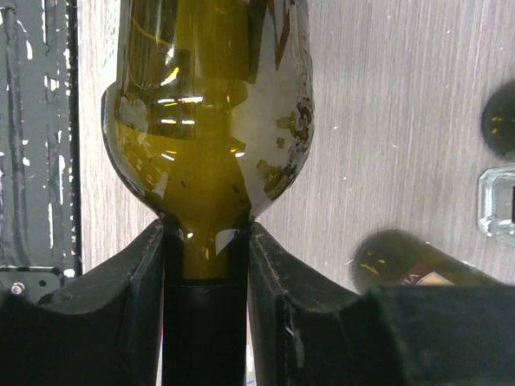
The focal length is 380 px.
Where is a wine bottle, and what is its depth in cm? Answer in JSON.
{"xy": [208, 100], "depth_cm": 10.8}
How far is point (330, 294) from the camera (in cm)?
7.6
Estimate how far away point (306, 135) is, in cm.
12.7
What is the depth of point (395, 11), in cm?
30.5
